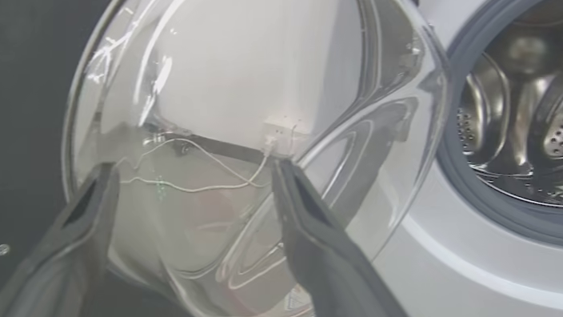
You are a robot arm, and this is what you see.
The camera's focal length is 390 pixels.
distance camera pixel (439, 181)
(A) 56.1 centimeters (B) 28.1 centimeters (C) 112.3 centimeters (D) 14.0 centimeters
A
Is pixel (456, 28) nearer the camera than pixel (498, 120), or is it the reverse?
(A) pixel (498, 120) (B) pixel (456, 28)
B
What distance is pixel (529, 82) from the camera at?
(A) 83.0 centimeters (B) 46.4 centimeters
A
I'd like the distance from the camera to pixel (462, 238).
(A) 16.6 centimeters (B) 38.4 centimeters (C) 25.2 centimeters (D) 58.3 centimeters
D
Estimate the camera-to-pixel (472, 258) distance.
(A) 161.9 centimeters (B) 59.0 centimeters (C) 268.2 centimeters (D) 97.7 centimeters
B
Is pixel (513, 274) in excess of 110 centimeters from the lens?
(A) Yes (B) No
B
